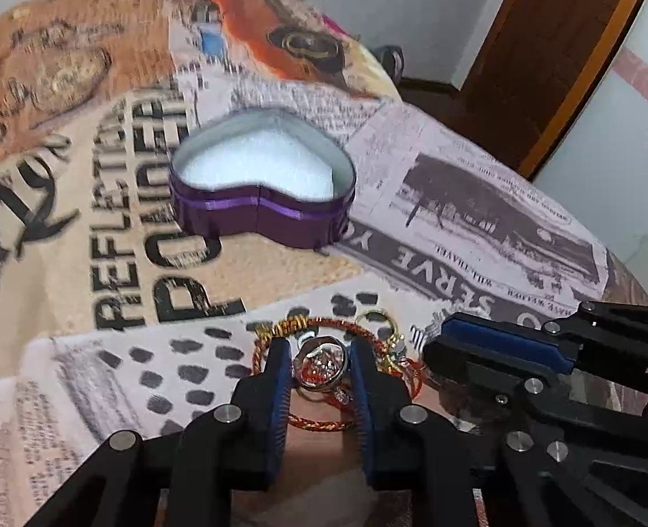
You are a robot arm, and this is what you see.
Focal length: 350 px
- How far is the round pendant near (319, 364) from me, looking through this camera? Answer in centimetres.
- 13.8 cm
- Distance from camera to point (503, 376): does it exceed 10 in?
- no
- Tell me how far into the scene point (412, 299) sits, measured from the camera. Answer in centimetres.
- 17.2 cm
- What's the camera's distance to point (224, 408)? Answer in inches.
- 3.2 in
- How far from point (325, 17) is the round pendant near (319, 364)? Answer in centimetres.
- 75.9 cm
